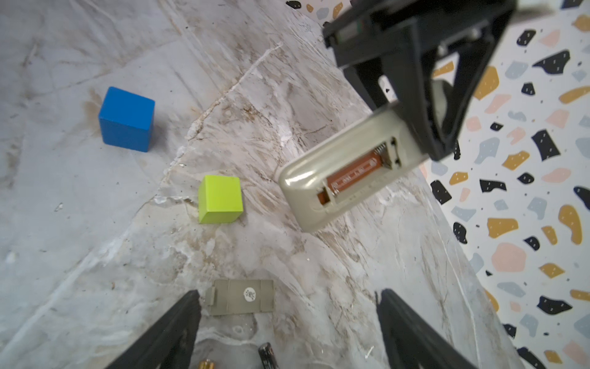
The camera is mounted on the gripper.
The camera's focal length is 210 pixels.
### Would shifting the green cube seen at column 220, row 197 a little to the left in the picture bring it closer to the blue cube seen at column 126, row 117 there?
Yes.

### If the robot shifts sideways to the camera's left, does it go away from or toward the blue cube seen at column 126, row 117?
Toward.

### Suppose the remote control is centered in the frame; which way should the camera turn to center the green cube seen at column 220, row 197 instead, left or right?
Left.

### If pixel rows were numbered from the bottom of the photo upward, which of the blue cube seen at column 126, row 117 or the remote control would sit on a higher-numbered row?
The blue cube.

